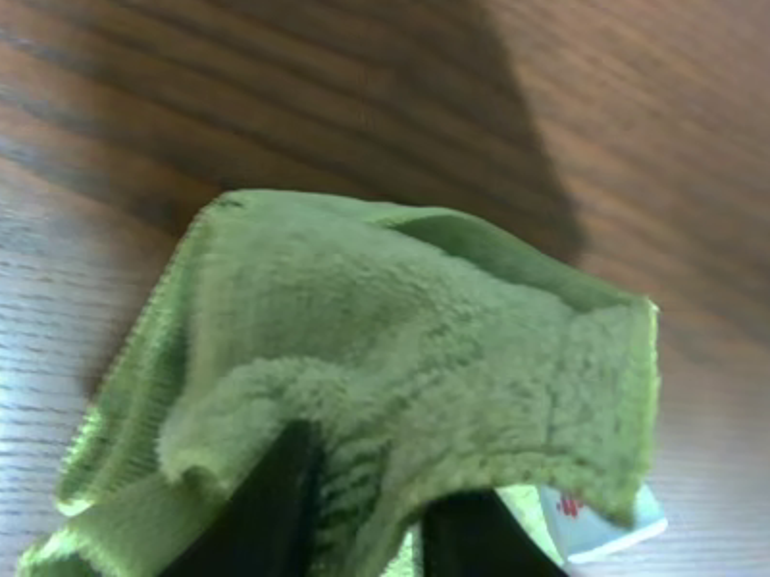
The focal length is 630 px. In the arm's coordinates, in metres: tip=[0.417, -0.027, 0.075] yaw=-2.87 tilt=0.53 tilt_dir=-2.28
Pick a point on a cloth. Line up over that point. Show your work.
Cloth: pixel (268, 335)
Where the gripper would land: (220, 305)
Offset right in the picture: about -0.001 m
Offset up in the picture: about 0.008 m (as if seen from straight overhead; perspective puts the point's pixel below the landing spot)
Picture right, in the arm's axes = (cos(yaw), sin(yaw)) = (cos(-2.87), sin(-2.87)) = (-0.963, -0.268)
Picture up, in the arm's axes = (-sin(yaw), cos(yaw)) = (0.268, -0.963)
Move = offset right * picture right + offset up * picture up = -0.001 * (-0.963, -0.268) + 0.008 * (0.268, -0.963) = (0.003, -0.007) m
New position = tip + move = (0.417, -0.027) + (0.003, -0.007) = (0.420, -0.034) m
Distance to move = sqrt(0.003^2 + (-0.007)^2) = 0.008 m
Lined up before moving (within 0.02 m)? 0.008 < 0.02, so yes
